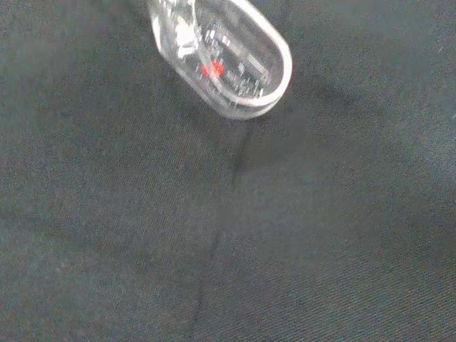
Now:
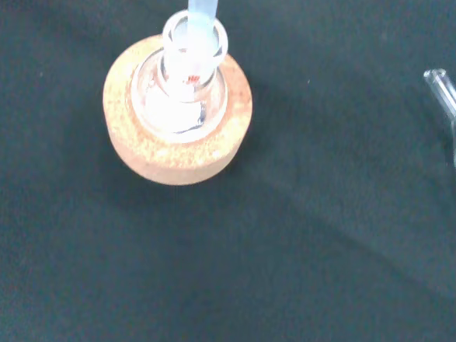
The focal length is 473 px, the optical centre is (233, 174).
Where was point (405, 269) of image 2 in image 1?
[93, 230]
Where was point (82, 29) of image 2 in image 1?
out of view
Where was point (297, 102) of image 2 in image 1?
out of view
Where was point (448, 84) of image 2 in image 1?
out of view
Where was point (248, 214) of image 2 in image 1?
out of view
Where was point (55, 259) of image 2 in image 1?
out of view
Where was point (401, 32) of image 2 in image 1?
out of view
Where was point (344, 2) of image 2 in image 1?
out of view
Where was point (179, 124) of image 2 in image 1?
out of view
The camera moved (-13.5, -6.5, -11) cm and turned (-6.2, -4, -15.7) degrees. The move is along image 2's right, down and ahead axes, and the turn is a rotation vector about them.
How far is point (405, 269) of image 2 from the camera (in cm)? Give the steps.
Same point in image 1: (93, 230)
Lens distortion: small
Corrected for the turn = (93, 230) rotated by (6.2, 4, 15.7) degrees = (125, 144)
Parallax in x = 125 - 405 = -280 px
Pixels from centre = 125 - 233 = -108 px
Depth = (focal length * move right - pixels from centre * move ahead) / parallax = (473 * (-13.5) - (-108) * (-11)) / (-280) = (-6385.5 - 1188) / (-280) = -7573.5 / (-280) = 27.0 cm
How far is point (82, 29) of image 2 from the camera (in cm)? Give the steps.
Same point in image 1: out of view, so can't triangulate
Estimated depth: about 28.4 cm
